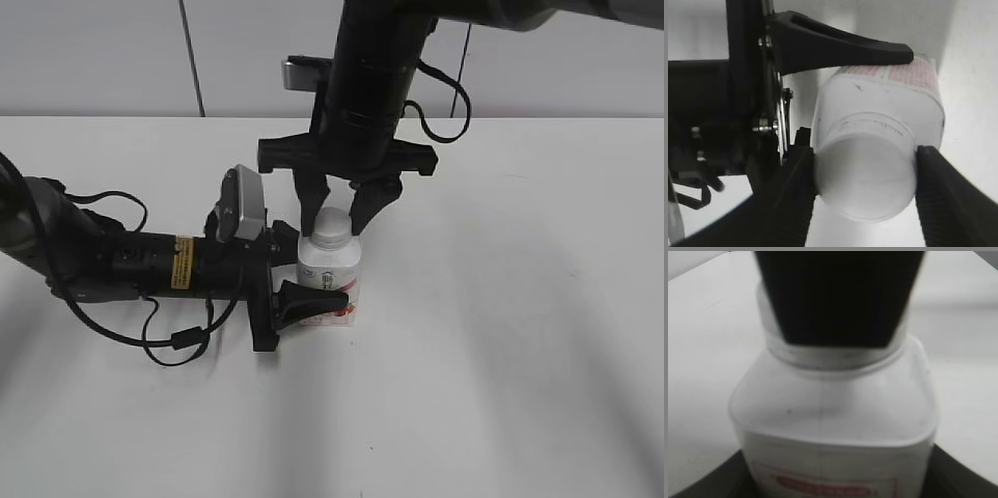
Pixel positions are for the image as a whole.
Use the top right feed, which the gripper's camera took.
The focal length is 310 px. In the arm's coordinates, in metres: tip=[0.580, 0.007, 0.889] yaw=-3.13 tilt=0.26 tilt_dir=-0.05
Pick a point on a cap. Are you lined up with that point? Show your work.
Cap: at (864, 182)
Spot straight below the gripper: (866, 169)
Error right in the image ~ 0.003 m
Error up in the image ~ 0.004 m
Image right, in the arm's axes = (cos(yaw), sin(yaw)) = (cos(-3.13), sin(-3.13)) = (-1.000, -0.012)
Image up, in the arm's axes = (-sin(yaw), cos(yaw)) = (0.012, -1.000)
Move = error right * image right + error up * image up = 0.003 * (-1.000, -0.012) + 0.004 * (0.012, -1.000) = (-0.003, -0.004) m
Target = tip + move = (0.580, 0.007) + (-0.003, -0.004) = (0.577, 0.003) m
Distance to move = sqrt((-0.003)**2 + (-0.004)**2) = 0.005 m
Lined up (within 0.02 m)? 0.005 < 0.02, so yes
